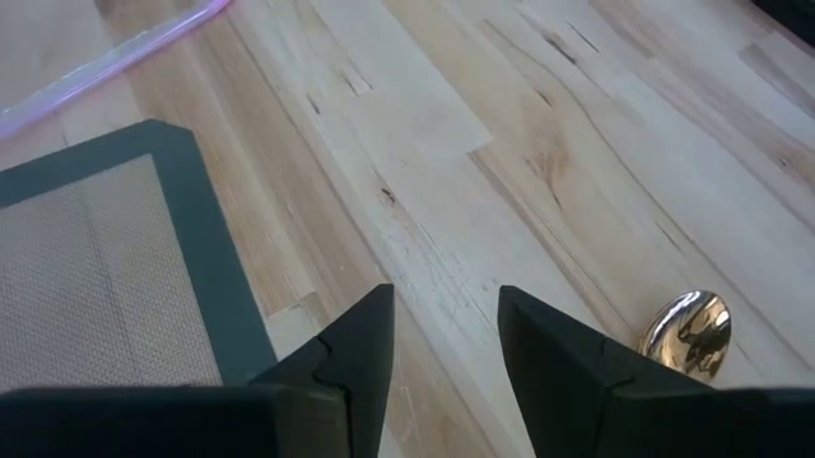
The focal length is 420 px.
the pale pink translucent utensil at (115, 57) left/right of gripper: Left.
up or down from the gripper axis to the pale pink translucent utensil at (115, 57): Up.
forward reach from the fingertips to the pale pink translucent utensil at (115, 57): 0.19 metres.
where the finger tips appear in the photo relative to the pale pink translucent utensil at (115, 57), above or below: Below.
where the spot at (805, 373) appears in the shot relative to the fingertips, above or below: Below.
